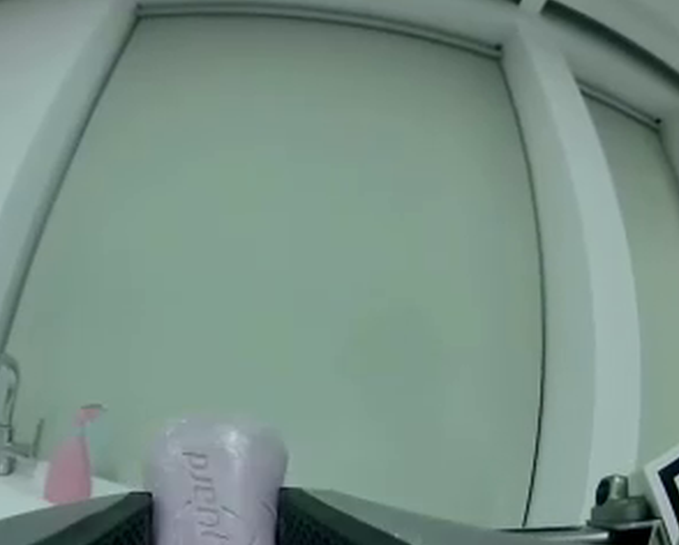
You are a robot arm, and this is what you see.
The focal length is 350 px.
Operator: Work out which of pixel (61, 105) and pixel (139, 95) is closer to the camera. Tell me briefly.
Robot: Pixel (61, 105) sits closer.
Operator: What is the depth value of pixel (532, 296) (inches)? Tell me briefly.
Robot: Looks like 41.7 inches.
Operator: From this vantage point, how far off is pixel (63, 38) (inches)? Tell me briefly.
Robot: It's about 34.3 inches away.
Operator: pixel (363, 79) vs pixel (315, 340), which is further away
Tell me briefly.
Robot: Pixel (363, 79) sits farther back.
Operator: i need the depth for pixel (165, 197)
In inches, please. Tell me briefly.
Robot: Estimated at 35.5 inches.
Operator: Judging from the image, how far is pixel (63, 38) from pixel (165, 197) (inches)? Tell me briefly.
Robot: roughly 30.9 inches
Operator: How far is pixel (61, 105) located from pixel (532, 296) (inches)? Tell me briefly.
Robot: It's about 61.9 inches.
